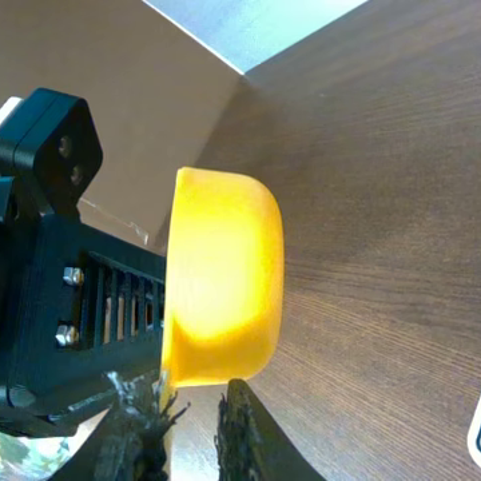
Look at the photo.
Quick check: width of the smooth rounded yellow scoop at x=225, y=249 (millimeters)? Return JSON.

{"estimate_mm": 32}

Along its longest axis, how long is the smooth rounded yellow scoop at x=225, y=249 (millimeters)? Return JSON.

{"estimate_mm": 59}

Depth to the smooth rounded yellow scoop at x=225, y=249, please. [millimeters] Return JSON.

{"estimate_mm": 115}

